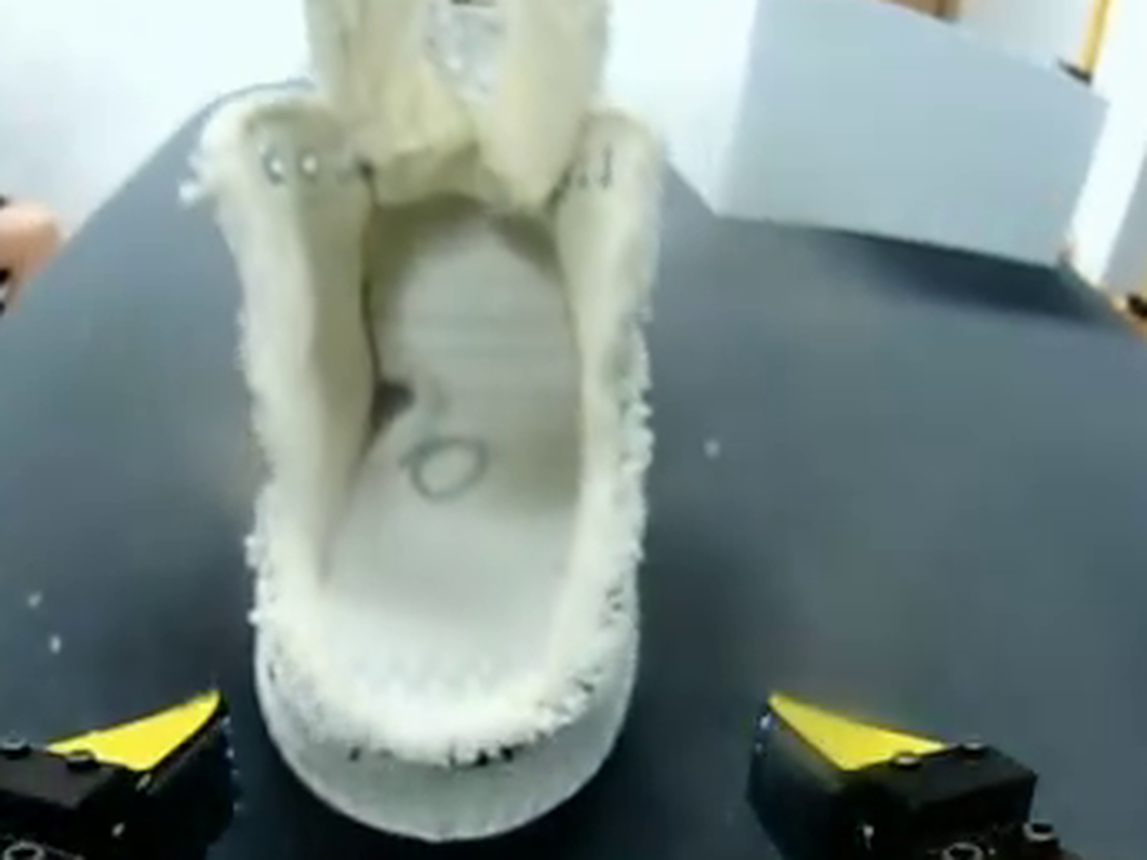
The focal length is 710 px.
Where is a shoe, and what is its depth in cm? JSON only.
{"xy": [438, 415], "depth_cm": 19.7}
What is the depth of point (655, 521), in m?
0.188
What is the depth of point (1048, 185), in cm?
34.2
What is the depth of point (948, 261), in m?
0.354
